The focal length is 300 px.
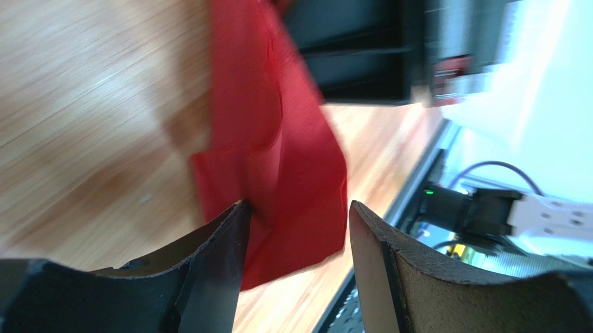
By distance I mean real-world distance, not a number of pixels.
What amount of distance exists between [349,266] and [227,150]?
25.5cm

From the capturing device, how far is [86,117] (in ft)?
0.34

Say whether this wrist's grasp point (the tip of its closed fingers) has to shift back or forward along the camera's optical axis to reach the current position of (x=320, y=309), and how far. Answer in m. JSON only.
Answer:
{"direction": "forward", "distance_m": 0.166}

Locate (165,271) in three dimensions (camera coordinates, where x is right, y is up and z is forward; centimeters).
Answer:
(-2.8, -2.1, 6.1)

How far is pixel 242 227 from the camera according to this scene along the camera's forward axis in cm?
12.5

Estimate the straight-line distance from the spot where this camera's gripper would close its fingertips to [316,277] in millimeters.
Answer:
159

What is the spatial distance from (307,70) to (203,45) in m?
0.05

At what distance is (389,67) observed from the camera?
12.7 cm

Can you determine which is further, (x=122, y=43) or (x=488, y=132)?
(x=488, y=132)

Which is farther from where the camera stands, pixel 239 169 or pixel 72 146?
pixel 239 169

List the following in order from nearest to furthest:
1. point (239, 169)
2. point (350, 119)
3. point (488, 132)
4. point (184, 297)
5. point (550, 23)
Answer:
point (184, 297) → point (239, 169) → point (350, 119) → point (550, 23) → point (488, 132)

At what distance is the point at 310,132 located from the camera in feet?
0.43

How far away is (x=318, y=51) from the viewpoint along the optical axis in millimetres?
124

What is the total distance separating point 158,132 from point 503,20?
0.13 metres

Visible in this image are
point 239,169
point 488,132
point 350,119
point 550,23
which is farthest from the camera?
point 488,132

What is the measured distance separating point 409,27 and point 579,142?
701 millimetres

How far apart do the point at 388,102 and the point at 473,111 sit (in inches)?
14.02

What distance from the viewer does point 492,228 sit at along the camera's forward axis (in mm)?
384

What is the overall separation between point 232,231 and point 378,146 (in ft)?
0.77

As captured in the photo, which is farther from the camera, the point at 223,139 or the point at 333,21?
the point at 223,139

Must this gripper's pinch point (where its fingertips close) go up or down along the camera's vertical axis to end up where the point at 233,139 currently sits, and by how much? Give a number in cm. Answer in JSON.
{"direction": "up", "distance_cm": 3.3}

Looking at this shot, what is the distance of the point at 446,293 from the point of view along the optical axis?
0.165ft

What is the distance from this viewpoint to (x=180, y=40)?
0.12m

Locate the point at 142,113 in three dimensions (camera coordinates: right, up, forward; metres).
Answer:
(-0.062, 0.022, 0.118)

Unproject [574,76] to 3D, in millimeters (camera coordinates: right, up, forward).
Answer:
(481, 163, 522)

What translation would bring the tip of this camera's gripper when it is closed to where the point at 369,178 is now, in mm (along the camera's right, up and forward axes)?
(74, 10, 168)

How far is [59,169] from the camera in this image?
102mm
